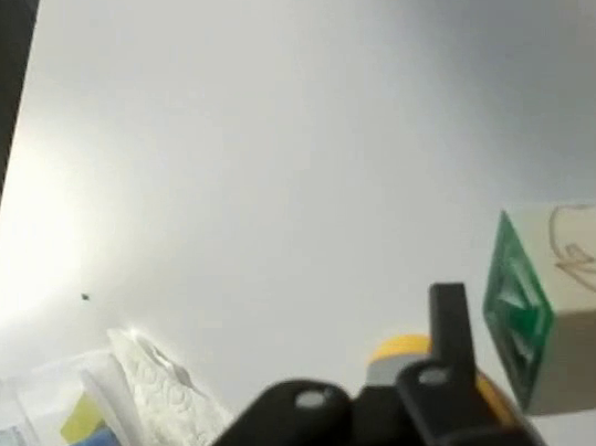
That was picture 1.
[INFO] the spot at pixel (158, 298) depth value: 46 centimetres
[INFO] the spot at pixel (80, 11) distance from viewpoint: 39 centimetres
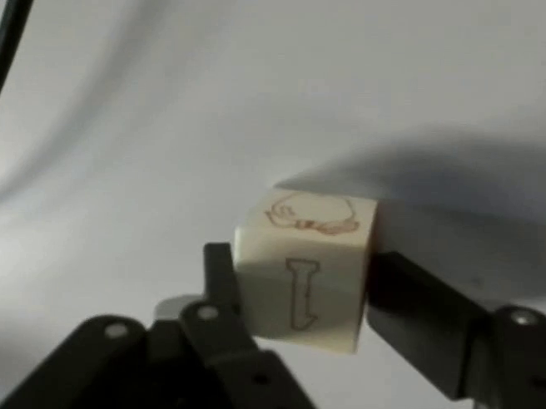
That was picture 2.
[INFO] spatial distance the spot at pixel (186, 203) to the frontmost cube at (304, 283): 5 centimetres
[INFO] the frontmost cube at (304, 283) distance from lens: 15 centimetres
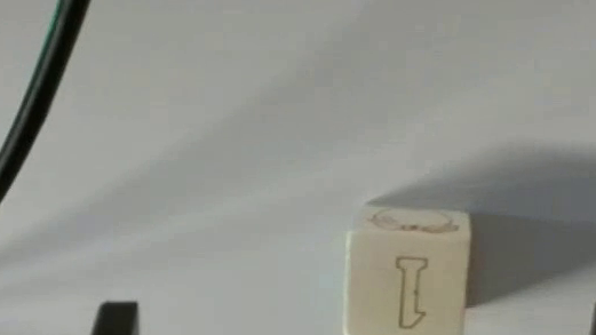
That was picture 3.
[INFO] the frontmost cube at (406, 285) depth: 22 centimetres
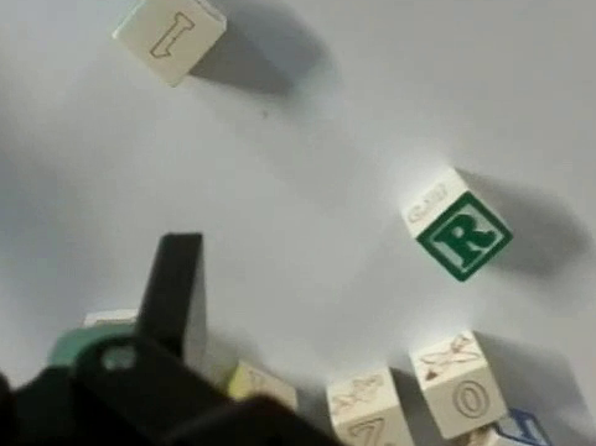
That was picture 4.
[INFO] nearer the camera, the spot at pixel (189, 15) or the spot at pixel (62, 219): The spot at pixel (189, 15)
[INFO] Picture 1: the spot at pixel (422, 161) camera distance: 22 centimetres
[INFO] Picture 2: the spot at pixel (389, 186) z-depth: 17 centimetres
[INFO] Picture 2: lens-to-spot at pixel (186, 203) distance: 18 centimetres
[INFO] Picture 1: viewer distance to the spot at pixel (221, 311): 39 centimetres
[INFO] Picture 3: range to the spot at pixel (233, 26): 24 centimetres
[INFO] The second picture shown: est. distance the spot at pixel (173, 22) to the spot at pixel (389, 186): 7 centimetres
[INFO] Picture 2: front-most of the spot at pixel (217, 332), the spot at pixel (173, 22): The spot at pixel (217, 332)
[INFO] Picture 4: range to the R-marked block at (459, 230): 37 centimetres
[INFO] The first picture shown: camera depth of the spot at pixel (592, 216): 15 centimetres
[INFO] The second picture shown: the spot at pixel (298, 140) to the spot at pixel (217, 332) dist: 7 centimetres
